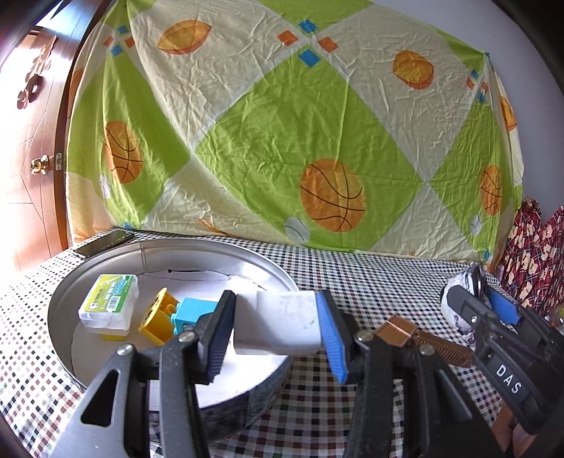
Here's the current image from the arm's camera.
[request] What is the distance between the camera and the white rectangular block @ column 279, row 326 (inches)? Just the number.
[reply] 4.2
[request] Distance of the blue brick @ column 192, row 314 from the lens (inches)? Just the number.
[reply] 6.4
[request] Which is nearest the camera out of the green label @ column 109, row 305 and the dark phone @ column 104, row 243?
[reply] green label
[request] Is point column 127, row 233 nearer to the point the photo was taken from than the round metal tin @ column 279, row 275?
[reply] no
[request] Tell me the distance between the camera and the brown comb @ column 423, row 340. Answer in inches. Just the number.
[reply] 7.8
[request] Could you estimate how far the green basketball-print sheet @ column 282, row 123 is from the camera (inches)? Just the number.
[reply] 15.2
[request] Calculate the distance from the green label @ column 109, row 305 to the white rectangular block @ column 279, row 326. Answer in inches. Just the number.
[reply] 6.4
